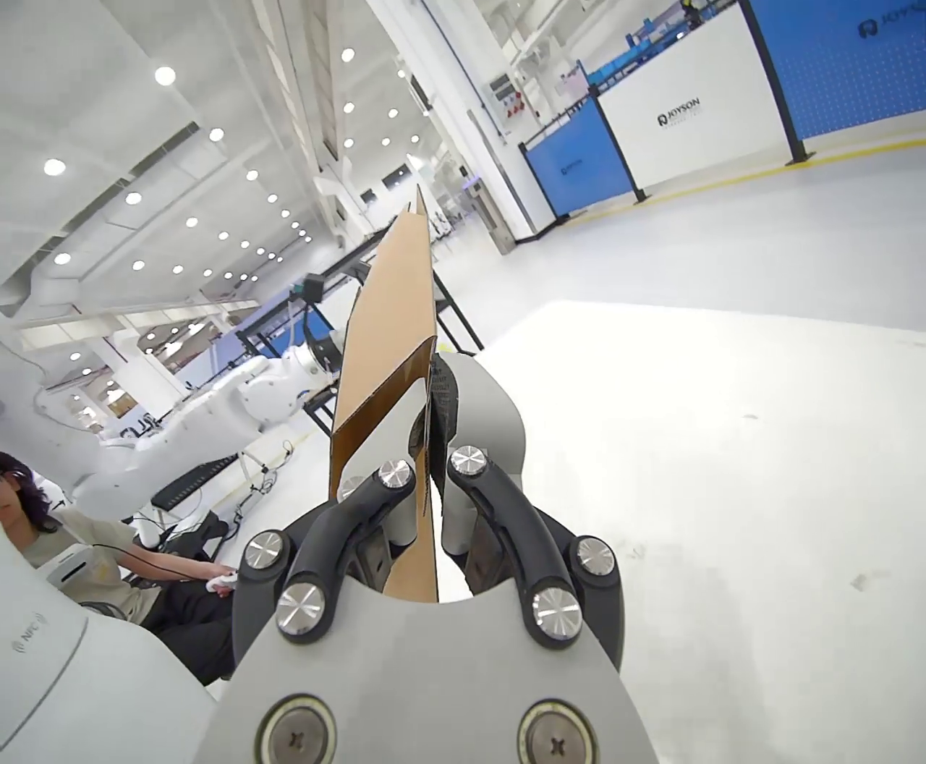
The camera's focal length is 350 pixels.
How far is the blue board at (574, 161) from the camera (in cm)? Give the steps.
True size ≈ 86.7 cm
Edges: (559, 127), (593, 202)
Apparent size = √((593 - 559)² + (202 - 127)²) = 82 px
Distance from the camera = focal length · true size / apparent size = 350 · 86.7 / 82 = 370.1 cm
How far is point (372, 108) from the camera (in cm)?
508.9
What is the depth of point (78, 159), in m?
3.213
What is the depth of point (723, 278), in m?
1.704
